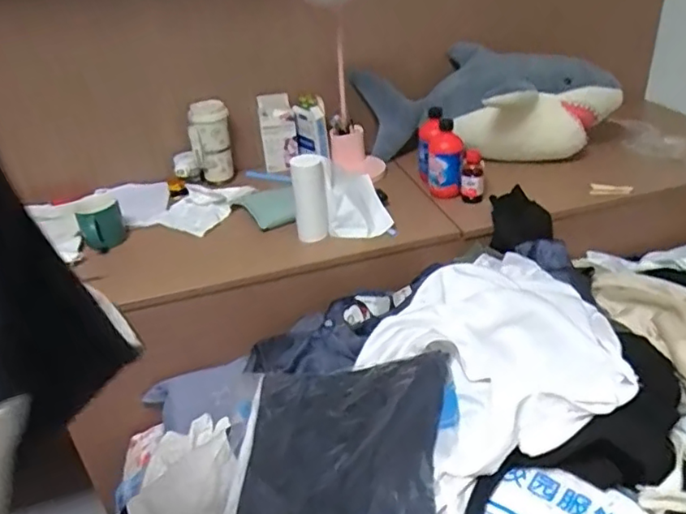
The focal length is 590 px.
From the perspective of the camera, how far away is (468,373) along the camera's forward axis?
796 millimetres

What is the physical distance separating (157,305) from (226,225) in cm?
24.9

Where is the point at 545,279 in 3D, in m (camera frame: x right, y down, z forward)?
(0.340, 0.037, 0.986)

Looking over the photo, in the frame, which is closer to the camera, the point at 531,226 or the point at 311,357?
the point at 311,357

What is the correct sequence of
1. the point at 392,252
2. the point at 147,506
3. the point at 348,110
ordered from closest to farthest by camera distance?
the point at 147,506
the point at 392,252
the point at 348,110

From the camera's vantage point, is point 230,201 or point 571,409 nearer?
point 571,409

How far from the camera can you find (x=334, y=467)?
2.295 ft

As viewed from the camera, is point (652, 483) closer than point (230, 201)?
Yes

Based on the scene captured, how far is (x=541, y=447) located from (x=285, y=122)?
0.950 m

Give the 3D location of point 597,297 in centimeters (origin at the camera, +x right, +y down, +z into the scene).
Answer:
(43.7, 7.0, 100.8)

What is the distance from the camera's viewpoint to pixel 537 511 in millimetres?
636

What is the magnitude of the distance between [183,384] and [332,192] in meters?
0.452

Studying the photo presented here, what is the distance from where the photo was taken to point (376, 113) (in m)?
1.402

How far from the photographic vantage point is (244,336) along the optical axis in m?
1.103

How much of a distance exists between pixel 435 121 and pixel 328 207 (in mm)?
315

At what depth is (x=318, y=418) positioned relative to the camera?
0.780 meters

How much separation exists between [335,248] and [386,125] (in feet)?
1.426

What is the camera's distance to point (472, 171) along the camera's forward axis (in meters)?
1.199

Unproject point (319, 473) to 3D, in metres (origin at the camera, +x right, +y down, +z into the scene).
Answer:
(-0.028, 0.256, 0.696)

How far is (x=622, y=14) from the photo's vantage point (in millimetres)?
1661

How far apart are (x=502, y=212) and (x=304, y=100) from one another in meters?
0.530

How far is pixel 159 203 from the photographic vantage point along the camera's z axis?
4.357ft

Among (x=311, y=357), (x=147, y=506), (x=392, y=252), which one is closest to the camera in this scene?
(x=147, y=506)
